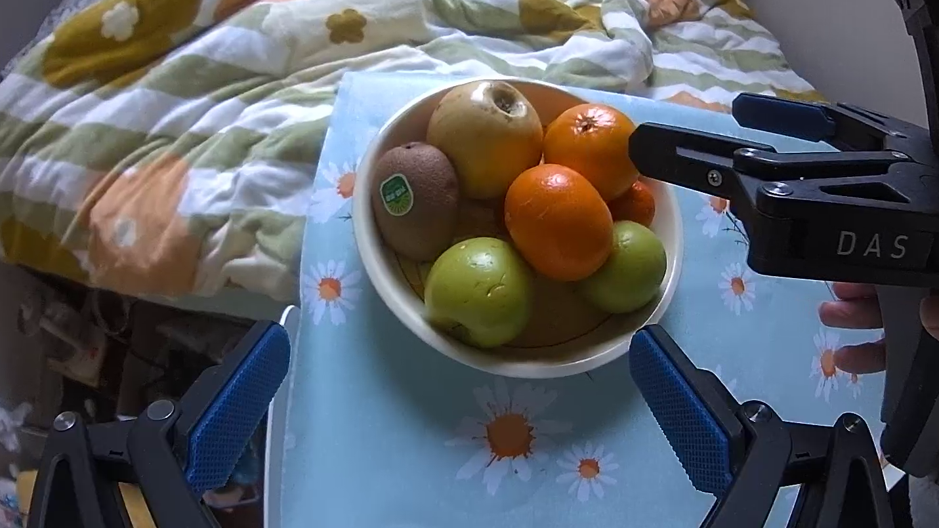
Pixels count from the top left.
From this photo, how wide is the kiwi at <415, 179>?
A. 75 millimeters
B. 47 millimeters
B. 47 millimeters
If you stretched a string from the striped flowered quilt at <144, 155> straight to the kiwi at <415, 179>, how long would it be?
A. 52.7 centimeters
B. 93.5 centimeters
A. 52.7 centimeters
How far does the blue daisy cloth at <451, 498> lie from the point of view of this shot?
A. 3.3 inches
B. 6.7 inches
B. 6.7 inches
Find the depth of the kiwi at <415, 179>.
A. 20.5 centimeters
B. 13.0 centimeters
A. 20.5 centimeters
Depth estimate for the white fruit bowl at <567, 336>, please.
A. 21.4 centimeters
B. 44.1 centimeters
A. 21.4 centimeters
